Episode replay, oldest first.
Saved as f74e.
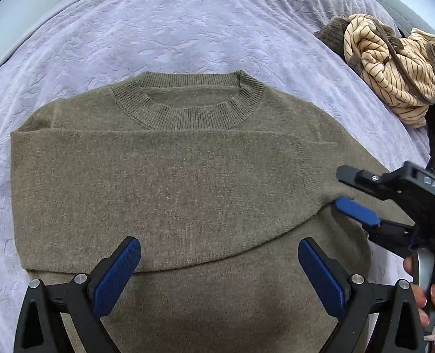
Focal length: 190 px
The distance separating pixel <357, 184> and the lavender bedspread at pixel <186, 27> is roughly 14 inches.
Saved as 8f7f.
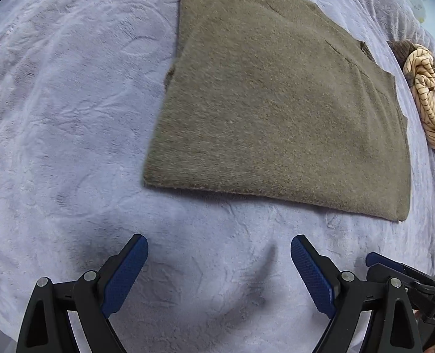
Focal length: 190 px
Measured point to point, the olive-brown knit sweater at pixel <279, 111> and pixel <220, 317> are 8 inches apart.
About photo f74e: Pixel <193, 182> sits 6 inches from the camera.
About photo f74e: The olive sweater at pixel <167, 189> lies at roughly 6 inches from the camera.
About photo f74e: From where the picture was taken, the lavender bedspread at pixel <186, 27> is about 10 inches away.
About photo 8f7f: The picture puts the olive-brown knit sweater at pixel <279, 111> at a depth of 6 inches.
